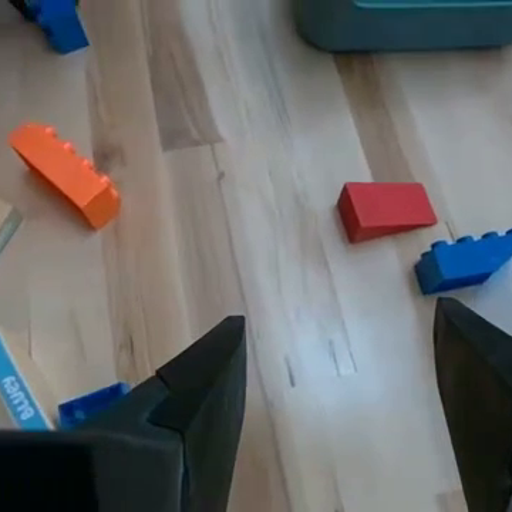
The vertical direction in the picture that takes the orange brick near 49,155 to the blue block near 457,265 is down.
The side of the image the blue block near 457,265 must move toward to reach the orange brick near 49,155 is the left.
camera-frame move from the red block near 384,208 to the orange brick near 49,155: 19.4 cm to the left, 2.8 cm up and 1.8 cm back
